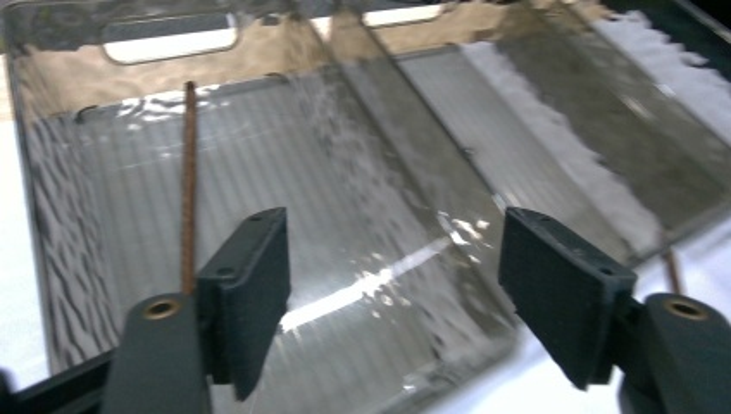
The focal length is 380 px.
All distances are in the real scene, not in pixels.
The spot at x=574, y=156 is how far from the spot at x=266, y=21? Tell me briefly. About 26.1 cm, straight-line.
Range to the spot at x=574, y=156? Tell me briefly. 30.3 cm from the camera.
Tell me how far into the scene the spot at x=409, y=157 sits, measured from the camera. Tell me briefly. Somewhere near 24.5 cm.
